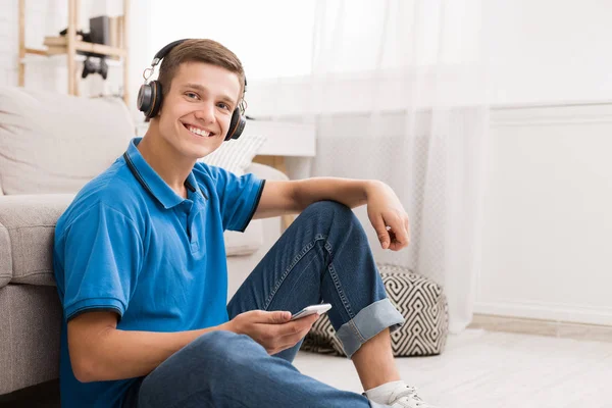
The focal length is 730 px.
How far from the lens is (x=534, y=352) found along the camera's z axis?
7.57ft

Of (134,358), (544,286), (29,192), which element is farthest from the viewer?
(544,286)

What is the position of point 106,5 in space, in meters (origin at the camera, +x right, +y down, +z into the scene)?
(-1.07, -1.06, 3.90)

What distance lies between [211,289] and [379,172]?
1.68m

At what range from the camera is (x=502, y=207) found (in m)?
2.65

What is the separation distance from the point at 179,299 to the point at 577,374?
52.6 inches

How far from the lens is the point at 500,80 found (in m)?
2.66

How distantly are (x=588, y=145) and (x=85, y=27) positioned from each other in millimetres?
2741

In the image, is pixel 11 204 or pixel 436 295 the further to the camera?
pixel 436 295

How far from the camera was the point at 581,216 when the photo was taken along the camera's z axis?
2.52 metres

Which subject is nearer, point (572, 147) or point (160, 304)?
point (160, 304)

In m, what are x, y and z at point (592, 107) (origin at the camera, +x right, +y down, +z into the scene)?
(0.97, -0.33, 2.47)

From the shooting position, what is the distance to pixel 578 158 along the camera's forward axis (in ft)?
8.24

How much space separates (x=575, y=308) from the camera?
2527mm

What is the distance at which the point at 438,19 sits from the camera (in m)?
2.69

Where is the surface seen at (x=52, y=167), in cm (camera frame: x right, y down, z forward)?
(-78, -11, 226)

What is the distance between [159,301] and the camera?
1103mm

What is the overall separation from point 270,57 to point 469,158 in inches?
41.1

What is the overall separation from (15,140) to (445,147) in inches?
57.5

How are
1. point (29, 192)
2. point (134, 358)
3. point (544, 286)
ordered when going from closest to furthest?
point (134, 358)
point (29, 192)
point (544, 286)

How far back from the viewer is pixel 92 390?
1093 mm

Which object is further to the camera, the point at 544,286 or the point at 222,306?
the point at 544,286

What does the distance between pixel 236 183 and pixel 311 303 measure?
28 centimetres
